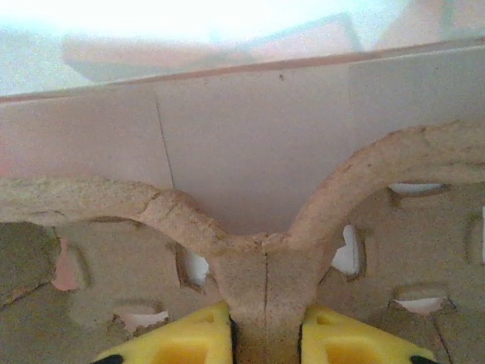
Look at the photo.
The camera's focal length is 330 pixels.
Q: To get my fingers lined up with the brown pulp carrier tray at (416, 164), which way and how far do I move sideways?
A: My estimate is 32mm right.
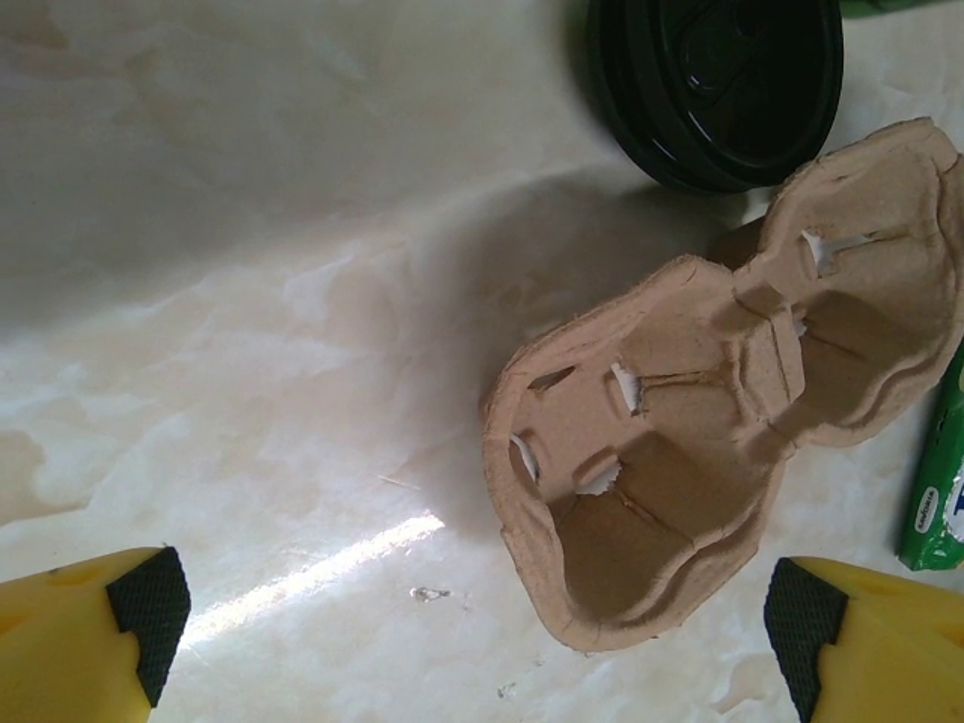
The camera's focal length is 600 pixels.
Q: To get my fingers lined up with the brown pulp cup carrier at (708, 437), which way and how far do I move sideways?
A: My estimate is 80mm right.
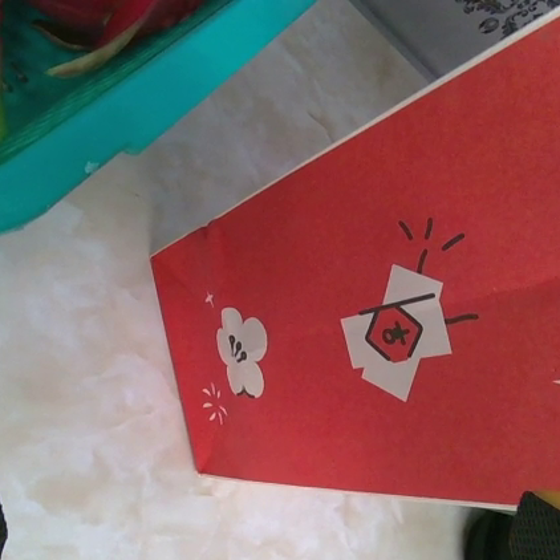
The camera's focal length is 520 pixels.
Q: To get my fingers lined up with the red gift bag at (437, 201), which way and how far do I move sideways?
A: My estimate is 47mm right.
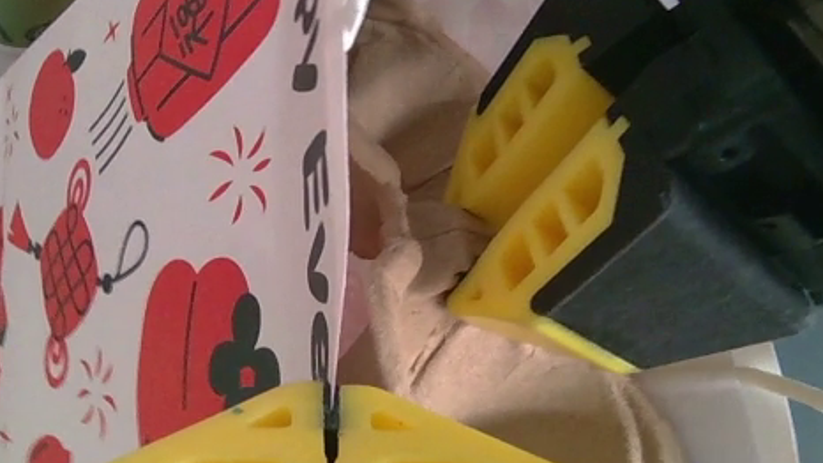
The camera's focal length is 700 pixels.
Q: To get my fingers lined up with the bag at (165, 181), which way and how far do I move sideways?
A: My estimate is 34mm left.
